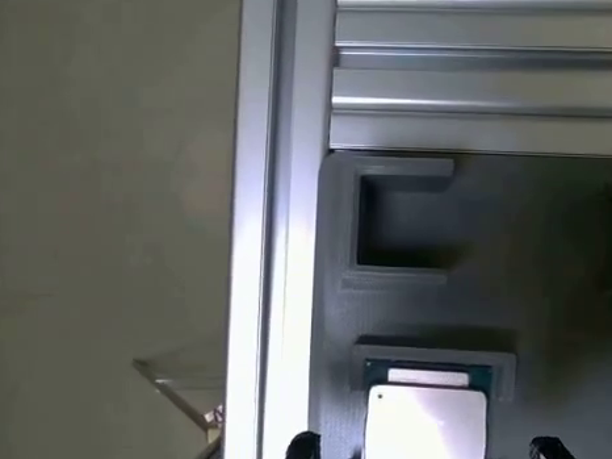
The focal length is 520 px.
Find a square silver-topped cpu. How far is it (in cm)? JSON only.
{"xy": [424, 430], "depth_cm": 17.7}
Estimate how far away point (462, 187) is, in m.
0.187
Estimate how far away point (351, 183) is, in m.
0.153
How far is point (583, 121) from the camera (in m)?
0.189
